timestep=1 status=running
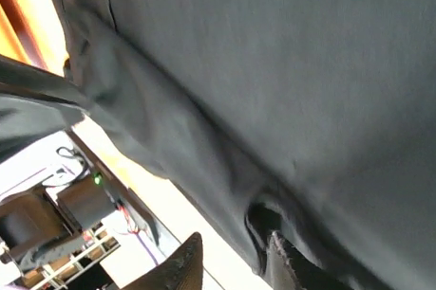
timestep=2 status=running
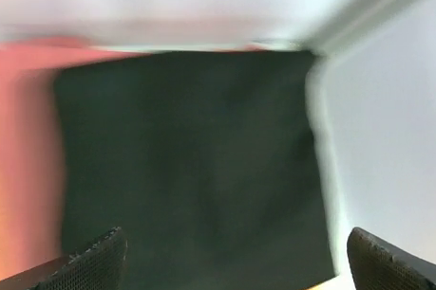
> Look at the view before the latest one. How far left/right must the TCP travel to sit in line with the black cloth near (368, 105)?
3.6 centimetres right
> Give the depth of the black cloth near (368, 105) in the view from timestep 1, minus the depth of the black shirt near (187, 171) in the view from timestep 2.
-20.2 centimetres
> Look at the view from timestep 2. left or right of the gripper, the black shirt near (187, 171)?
left
